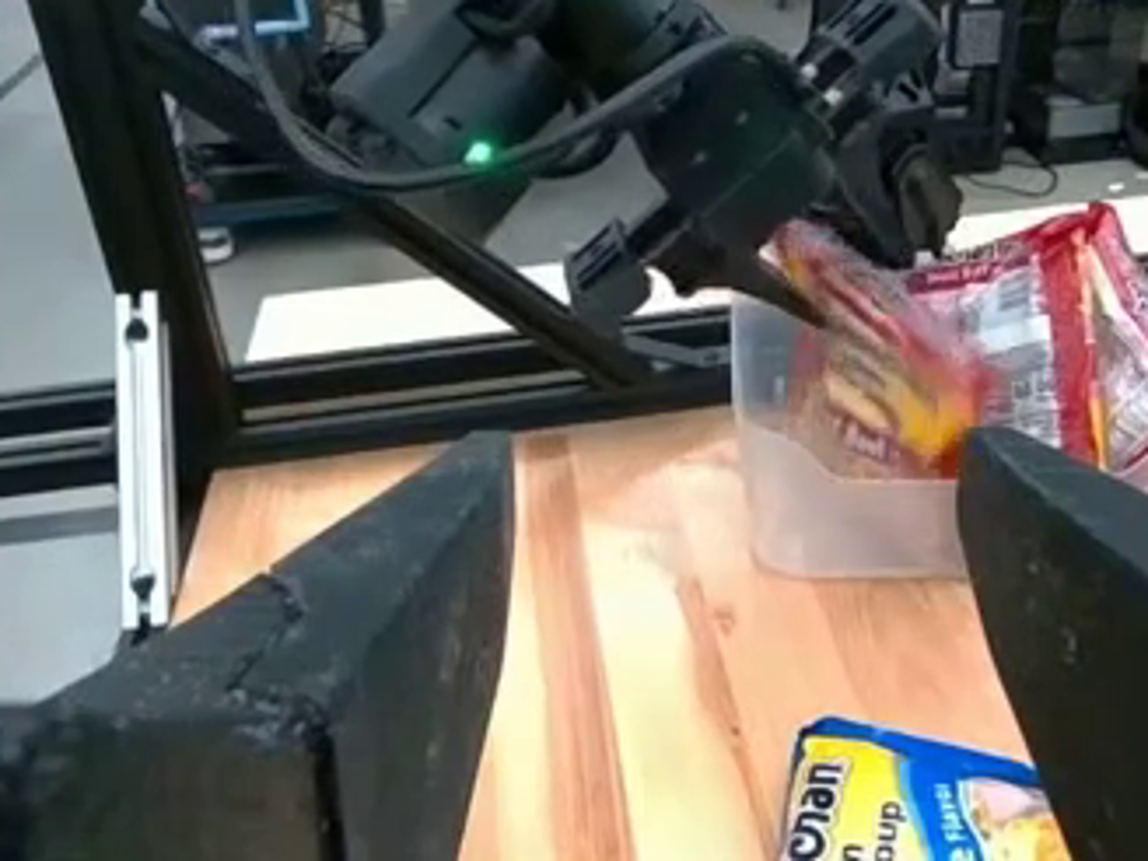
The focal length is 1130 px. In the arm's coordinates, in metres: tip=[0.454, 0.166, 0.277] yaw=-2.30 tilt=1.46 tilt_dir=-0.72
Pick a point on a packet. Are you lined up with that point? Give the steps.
Packet: at (988, 344)
Going straight down, the gripper lands: below the image
Gap right in the image ≈ 0.118 m
Gap up in the image ≈ 0.308 m
Image right, in the arm's axes = (cos(yaw), sin(yaw)) = (cos(-2.30), sin(-2.30)) = (-0.666, -0.746)
Image up, in the arm's axes = (-sin(yaw), cos(yaw)) = (0.746, -0.666)
Move = gap right · image right + gap up · image up = 0.118 · (-0.666, -0.746) + 0.308 · (0.746, -0.666) = (0.151, -0.293) m
Target = tip + move = (0.454, 0.166) + (0.151, -0.293) = (0.605, -0.127) m
Distance to move = √(0.151² + (-0.293)²) = 0.330 m
Lined up (within 0.02 m)? 0.330 ≥ 0.02, so no
